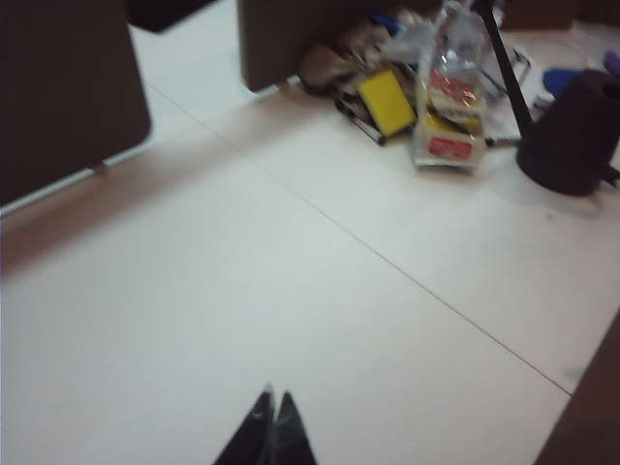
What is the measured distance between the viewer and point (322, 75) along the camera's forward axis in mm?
851

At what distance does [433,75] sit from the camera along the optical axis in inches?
30.21

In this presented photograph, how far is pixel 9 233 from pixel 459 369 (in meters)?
0.62

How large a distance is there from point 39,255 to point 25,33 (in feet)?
0.90

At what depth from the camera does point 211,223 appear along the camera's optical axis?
65.0 centimetres

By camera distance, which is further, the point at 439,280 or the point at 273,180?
the point at 273,180

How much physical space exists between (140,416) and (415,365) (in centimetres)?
31.1

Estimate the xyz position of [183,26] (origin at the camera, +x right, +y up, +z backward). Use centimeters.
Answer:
(-31.8, 49.0, -104.5)

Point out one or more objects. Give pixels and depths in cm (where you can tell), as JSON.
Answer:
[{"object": "yellow packet", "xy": [387, 100], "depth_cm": 80.3}, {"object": "clear plastic bag", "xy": [450, 92]}]

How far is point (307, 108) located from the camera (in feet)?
2.86

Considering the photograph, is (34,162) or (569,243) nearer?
(34,162)

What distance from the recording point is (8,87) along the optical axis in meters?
0.52

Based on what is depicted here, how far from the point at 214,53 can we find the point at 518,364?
0.85 metres

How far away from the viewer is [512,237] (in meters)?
0.69

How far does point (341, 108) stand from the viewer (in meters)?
0.87

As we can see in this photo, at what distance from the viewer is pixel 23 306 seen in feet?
1.75

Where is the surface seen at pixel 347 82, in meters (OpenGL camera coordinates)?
(0.055, 0.289, -0.842)

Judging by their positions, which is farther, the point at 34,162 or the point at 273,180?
the point at 273,180
